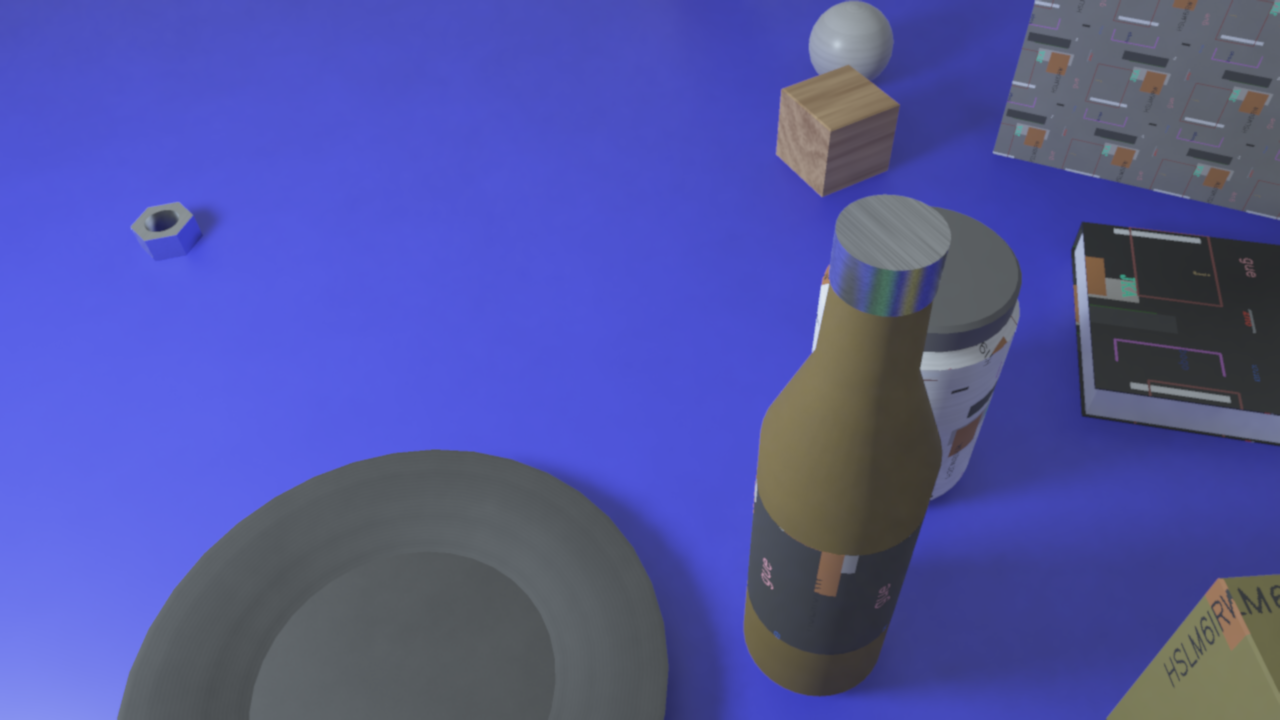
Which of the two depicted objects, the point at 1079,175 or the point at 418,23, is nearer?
the point at 1079,175

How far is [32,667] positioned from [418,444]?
19.3 cm

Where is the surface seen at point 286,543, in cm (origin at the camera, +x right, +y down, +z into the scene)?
(-16.3, 8.5, 46.3)

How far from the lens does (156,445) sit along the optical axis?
520 millimetres

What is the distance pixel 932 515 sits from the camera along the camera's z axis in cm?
47.6

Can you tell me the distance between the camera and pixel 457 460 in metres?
0.484

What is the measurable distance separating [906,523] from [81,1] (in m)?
0.818

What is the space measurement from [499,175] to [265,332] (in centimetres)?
18.2

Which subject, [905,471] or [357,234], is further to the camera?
[357,234]

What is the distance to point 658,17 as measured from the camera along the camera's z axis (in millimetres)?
778

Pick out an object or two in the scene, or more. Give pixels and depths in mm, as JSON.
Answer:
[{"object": "cube", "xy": [836, 129], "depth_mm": 593}, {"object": "nut", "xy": [167, 231], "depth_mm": 606}]

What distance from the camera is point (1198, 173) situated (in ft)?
1.975

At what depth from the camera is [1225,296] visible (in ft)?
1.740

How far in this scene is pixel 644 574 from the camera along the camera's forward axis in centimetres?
43.9

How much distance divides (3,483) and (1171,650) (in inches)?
20.59

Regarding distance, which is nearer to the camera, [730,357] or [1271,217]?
[730,357]

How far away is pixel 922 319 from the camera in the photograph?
0.276 meters

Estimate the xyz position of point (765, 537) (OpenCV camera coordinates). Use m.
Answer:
(0.045, 0.063, 0.357)
